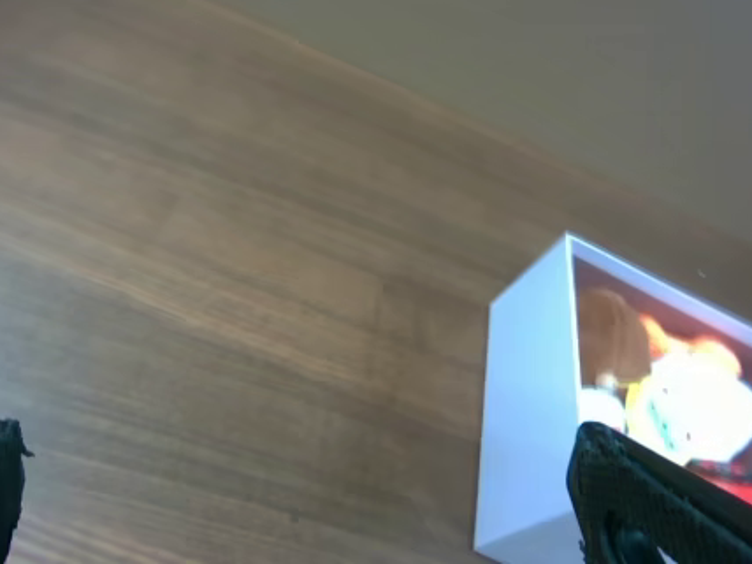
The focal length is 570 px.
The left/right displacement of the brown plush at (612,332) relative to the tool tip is 192 millimeters to the right.
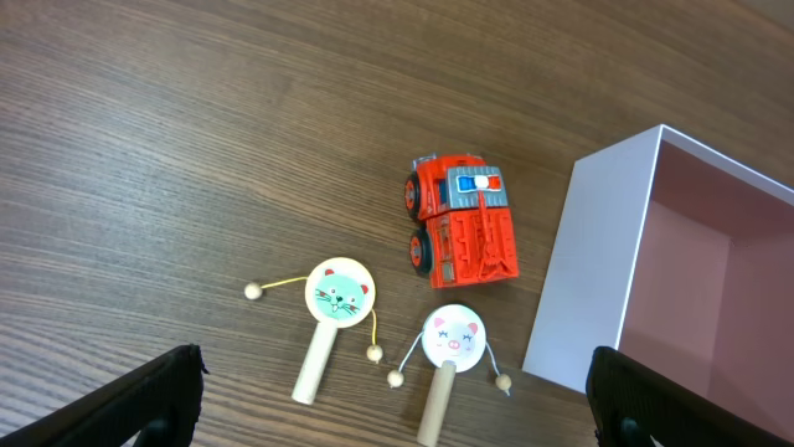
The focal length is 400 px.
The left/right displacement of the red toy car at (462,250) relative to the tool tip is 41 millimeters to the right.
